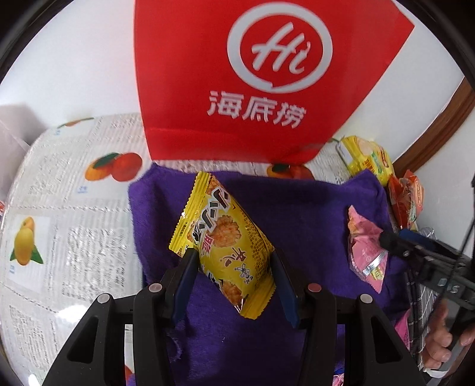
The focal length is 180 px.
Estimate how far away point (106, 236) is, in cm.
14.9
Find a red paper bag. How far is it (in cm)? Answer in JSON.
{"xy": [253, 74], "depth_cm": 11.7}
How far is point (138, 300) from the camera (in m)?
0.06
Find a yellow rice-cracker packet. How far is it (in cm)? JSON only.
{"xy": [226, 243], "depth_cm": 9.6}
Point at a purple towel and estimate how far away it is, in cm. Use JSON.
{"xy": [303, 207], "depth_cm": 20.7}
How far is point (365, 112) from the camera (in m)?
0.27
